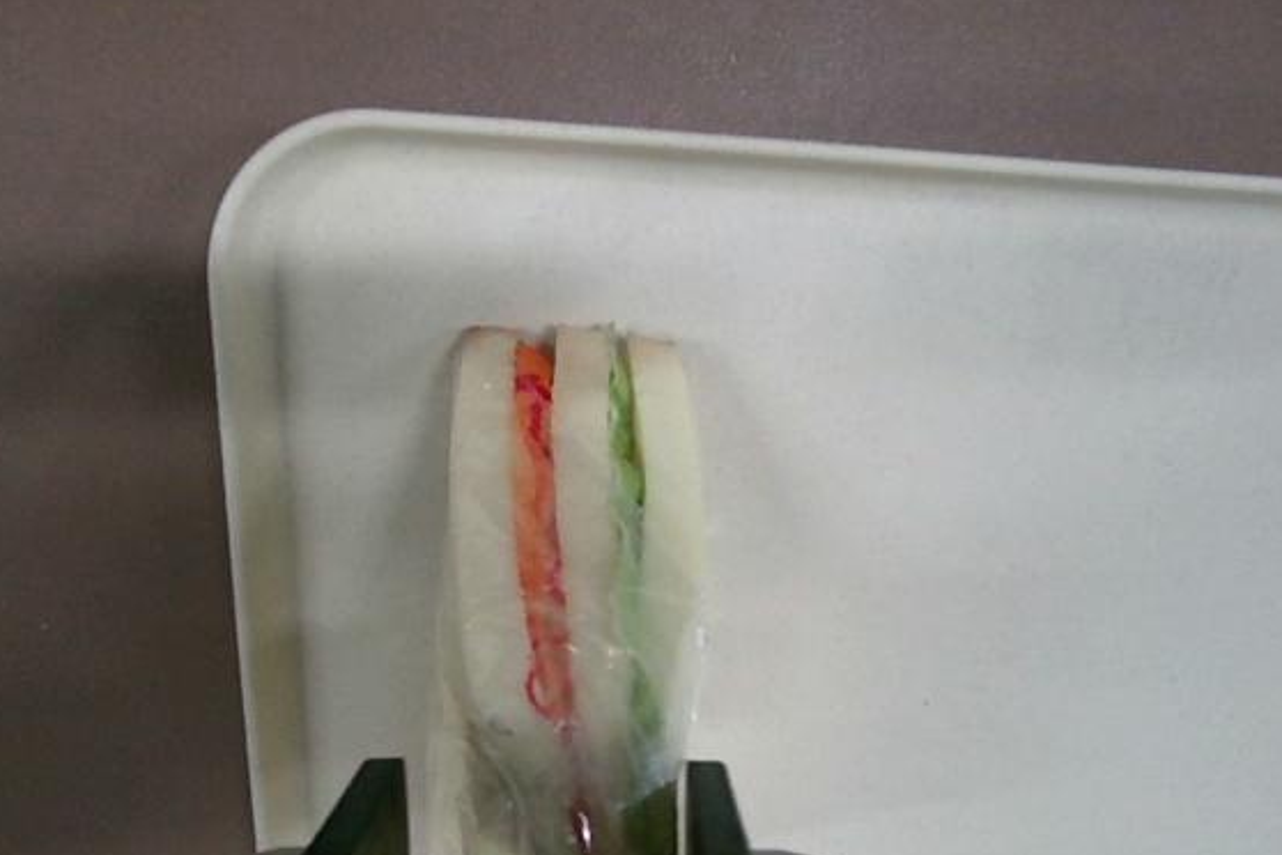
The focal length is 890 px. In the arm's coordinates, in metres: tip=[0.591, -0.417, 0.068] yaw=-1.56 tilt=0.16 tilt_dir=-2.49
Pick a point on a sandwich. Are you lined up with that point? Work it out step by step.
Sandwich: at (568, 642)
Where the gripper would land: (549, 800)
Offset right in the image ~ 0.004 m
Offset up in the image ~ 0.036 m
Image right, in the arm's axes = (cos(yaw), sin(yaw)) = (cos(-1.56), sin(-1.56)) = (0.011, -1.000)
Image up, in the arm's axes = (-sin(yaw), cos(yaw)) = (1.000, 0.011)
Move = offset right * image right + offset up * image up = 0.004 * (0.011, -1.000) + 0.036 * (1.000, 0.011) = (0.036, -0.004) m
Goal = tip + move = (0.591, -0.417) + (0.036, -0.004) = (0.627, -0.421) m
Distance to move = sqrt(0.036**2 + (-0.004)**2) = 0.036 m
Lined up (within 0.02 m)? 0.036 >= 0.02, so no
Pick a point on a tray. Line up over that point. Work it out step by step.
Tray: at (975, 456)
Where the gripper would land: (549, 800)
Offset right in the image ~ 0.108 m
Offset up in the image ~ 0.047 m
Image right, in the arm's axes = (cos(yaw), sin(yaw)) = (cos(-1.56), sin(-1.56)) = (0.011, -1.000)
Image up, in the arm's axes = (-sin(yaw), cos(yaw)) = (1.000, 0.011)
Move = offset right * image right + offset up * image up = 0.108 * (0.011, -1.000) + 0.047 * (1.000, 0.011) = (0.048, -0.107) m
Goal = tip + move = (0.591, -0.417) + (0.048, -0.107) = (0.639, -0.524) m
Distance to move = sqrt(0.048**2 + (-0.107)**2) = 0.117 m
Lined up before moving (within 0.02 m)? 0.117 >= 0.02, so no
